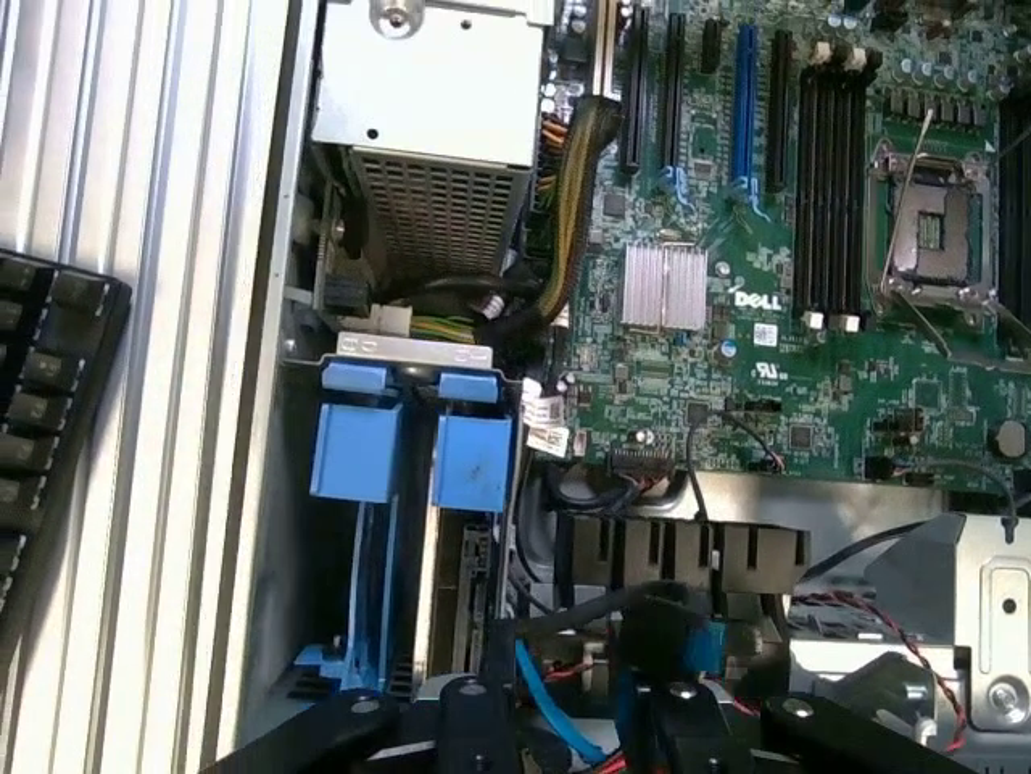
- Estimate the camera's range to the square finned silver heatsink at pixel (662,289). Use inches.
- 12.7 inches or so.
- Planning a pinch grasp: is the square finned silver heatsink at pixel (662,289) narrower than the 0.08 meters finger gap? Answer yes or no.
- yes
